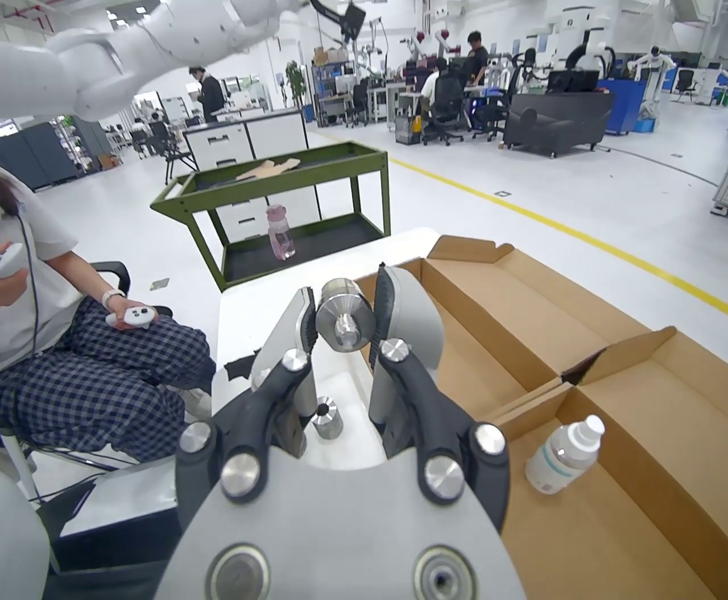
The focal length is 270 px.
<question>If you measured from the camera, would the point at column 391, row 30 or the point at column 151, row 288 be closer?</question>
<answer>The point at column 151, row 288</answer>
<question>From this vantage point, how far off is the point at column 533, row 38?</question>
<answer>3.14 m</answer>
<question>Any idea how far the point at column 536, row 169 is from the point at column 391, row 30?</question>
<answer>4.73 m</answer>
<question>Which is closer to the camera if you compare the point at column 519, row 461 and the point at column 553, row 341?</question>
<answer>The point at column 519, row 461</answer>
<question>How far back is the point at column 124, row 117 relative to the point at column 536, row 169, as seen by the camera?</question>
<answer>2.13 m</answer>
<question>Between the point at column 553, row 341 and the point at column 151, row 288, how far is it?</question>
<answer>2.28 m</answer>
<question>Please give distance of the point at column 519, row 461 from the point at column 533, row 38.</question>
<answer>4.87 m</answer>
